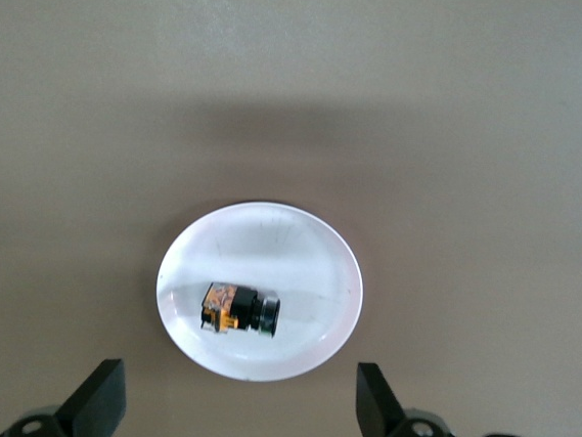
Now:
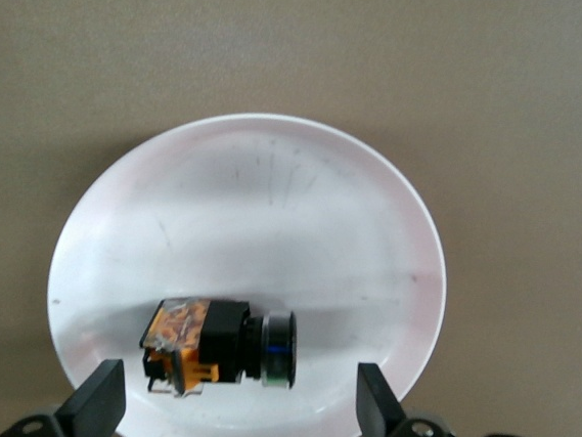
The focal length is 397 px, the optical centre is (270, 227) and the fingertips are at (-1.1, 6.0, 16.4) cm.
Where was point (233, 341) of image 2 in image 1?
[247, 309]
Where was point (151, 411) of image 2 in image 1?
[196, 340]
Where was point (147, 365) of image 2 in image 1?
[203, 315]
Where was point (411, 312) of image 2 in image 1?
[345, 308]
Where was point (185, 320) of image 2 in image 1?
[223, 295]
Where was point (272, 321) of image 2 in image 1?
[268, 303]
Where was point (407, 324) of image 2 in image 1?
[342, 315]
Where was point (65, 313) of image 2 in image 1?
[164, 282]
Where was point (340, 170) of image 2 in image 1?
[315, 230]
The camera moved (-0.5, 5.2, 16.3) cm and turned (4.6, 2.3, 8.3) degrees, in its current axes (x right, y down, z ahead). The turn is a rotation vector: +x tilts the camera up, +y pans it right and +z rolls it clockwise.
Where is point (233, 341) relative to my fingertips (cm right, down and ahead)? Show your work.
In image 1: (247, 309)
Lens distortion: small
Without the rotation = (247, 309) rotated by (-4.6, -2.3, -8.3) degrees = (245, 347)
Parallax in x = 245 - 233 = 12 px
Pixels from centre = 245 - 270 = -25 px
Depth = (focal length × move right - pixels from centre × move ahead) / parallax = (397 × (-0.5) - (-25) × 16.3) / 12 = (-198.5 - (-407.5)) / 12 = 209 / 12 = 17.4 cm
Right of the camera = (x - centre x) × depth / focal length = (233 - 270) × 17.4 / 397 = -1.6 cm
Down from the camera = (y - centre y) × depth / focal length = (341 - 227) × 17.4 / 397 = 5.0 cm
From the fingertips = (right, down, depth) - fingertips = (-1.6, 5.0, 17.4) - (-1.1, 6.0, 16.4) = (-0.5, -1.0, 1.0) cm
Would closing now pinch that exact spot? maybe
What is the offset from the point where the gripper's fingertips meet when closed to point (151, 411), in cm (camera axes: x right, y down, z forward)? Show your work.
In image 1: (196, 340)
Lens distortion: small
Without the rotation = (196, 340) rotated by (-4.6, -2.3, -8.3) degrees = (197, 387)
Parallax in x = 197 - 151 = 46 px
Pixels from centre = 197 - 270 = -73 px
Depth = (focal length × move right - pixels from centre × move ahead) / parallax = (397 × (-0.5) - (-73) × 16.3) / 46 = (-198.5 - (-1189.9)) / 46 = 991.4 / 46 = 21.6 cm
Right of the camera = (x - centre x) × depth / focal length = (151 - 270) × 21.6 / 397 = -6.5 cm
Down from the camera = (y - centre y) × depth / focal length = (411 - 227) × 21.6 / 397 = 10.0 cm
From the fingertips = (right, down, depth) - fingertips = (-6.5, 10.0, 21.6) - (-1.1, 6.0, 16.4) = (-5.4, 4.0, 5.2) cm
Would closing now pinch that exact spot? no
